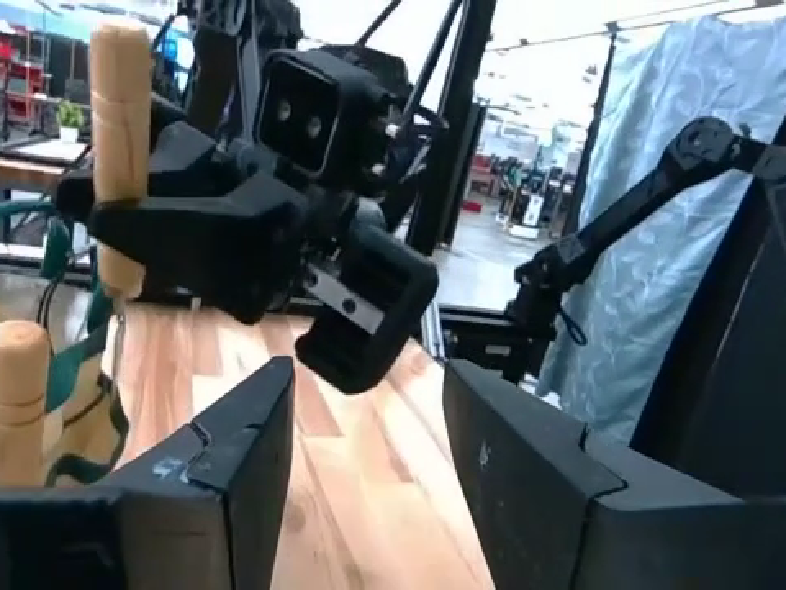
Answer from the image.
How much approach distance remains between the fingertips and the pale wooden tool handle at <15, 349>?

roughly 1.4 inches

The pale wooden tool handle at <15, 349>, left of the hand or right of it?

left

